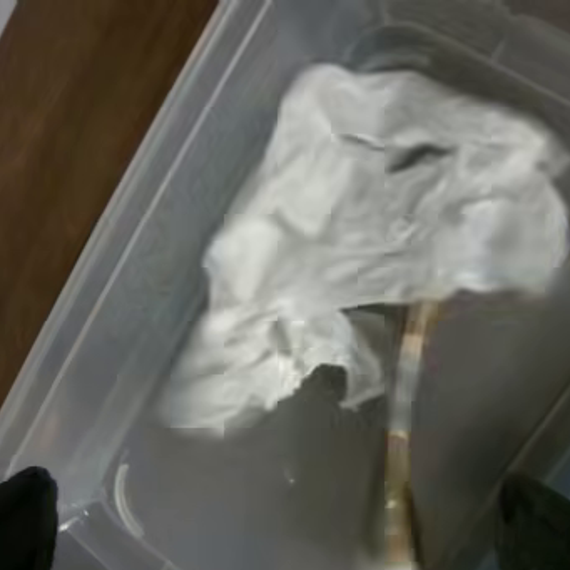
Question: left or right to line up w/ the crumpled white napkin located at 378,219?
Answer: Right.

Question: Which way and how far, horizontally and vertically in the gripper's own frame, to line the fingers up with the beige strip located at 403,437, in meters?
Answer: 0.057 meters to the right / 0.084 meters down.

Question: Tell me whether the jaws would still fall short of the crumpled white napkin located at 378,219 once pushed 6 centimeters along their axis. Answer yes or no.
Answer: Yes.

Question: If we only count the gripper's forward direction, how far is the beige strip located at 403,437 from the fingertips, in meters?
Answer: Roughly 0.122 meters.

